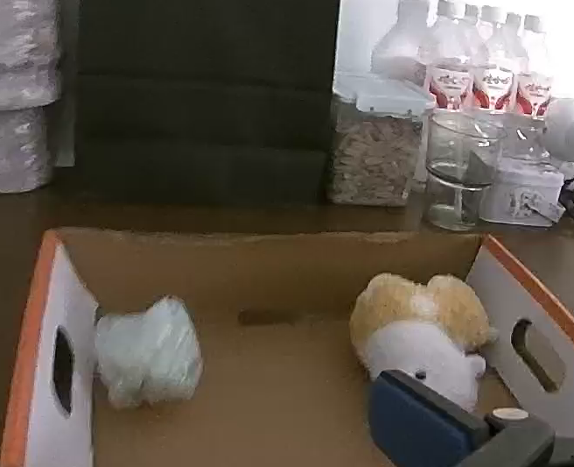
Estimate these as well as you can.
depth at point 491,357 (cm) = 46.8
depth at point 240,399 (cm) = 40.6
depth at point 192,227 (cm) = 63.2
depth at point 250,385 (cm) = 42.2
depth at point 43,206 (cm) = 62.7
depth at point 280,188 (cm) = 68.4
